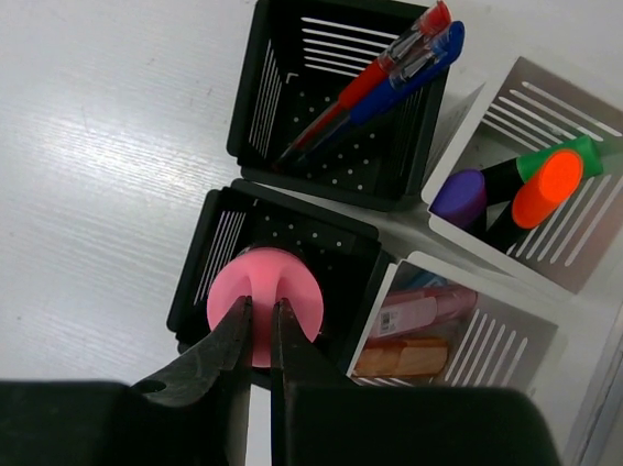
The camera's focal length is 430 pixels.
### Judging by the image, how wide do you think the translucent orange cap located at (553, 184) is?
1.6 centimetres

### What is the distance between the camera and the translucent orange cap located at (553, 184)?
18.3 centimetres

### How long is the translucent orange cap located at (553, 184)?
3.9 centimetres

